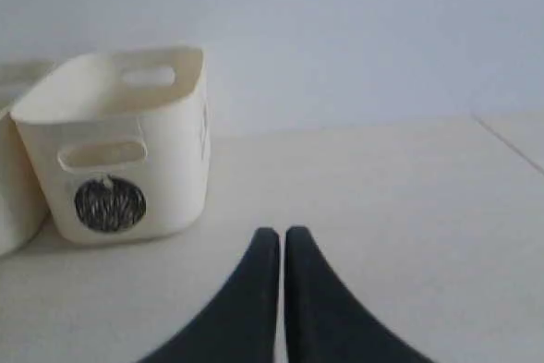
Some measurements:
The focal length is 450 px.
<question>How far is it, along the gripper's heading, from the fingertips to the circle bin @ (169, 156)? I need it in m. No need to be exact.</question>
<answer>0.31 m.</answer>
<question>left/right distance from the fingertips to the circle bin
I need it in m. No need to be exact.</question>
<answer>Left by 0.11 m.</answer>
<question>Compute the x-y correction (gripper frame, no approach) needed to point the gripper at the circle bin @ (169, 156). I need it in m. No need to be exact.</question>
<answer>Left by 0.11 m / down by 0.10 m.</answer>
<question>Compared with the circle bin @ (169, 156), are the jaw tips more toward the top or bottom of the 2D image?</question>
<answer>Bottom.</answer>
